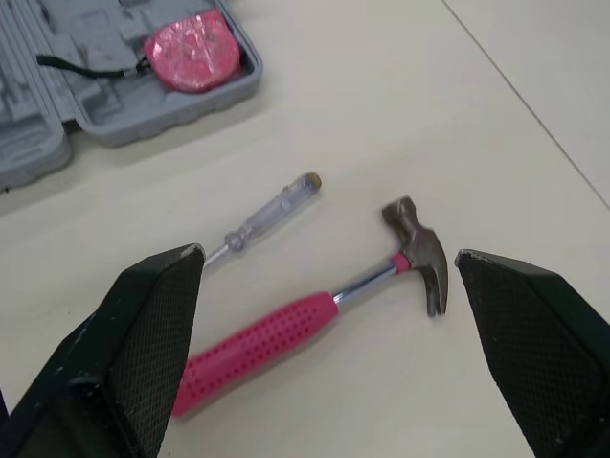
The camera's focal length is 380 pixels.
Query: I need to know which of the point at [521, 96] and the point at [270, 333] is farther from the camera.
Result: Looks like the point at [521, 96].
Query: Find the distance between the hammer at [324, 316] and the camera. [inches]
Result: The hammer at [324, 316] sits about 8.0 in away.
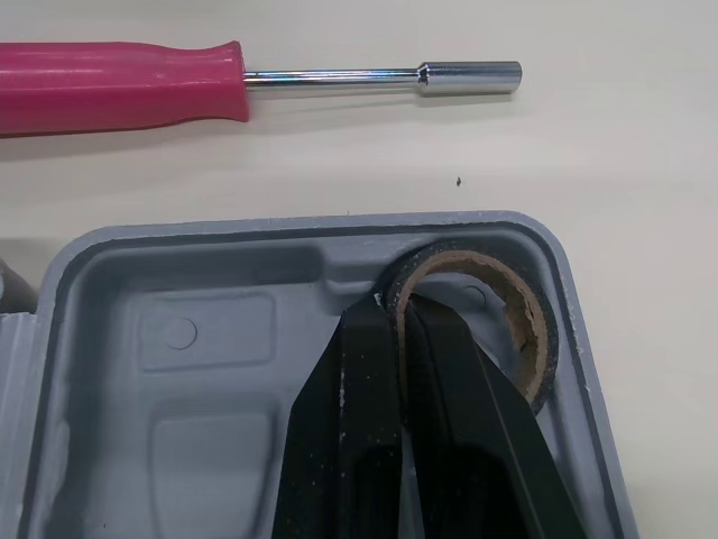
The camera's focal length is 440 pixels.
Query: I need to know which of the point at [42, 381] and the point at [487, 353] is farther from the camera.
Result: Looks like the point at [487, 353].
Query: Find the distance between the black tape roll at [530, 327] and the camera. [inches]
Result: The black tape roll at [530, 327] sits about 3.9 in away.
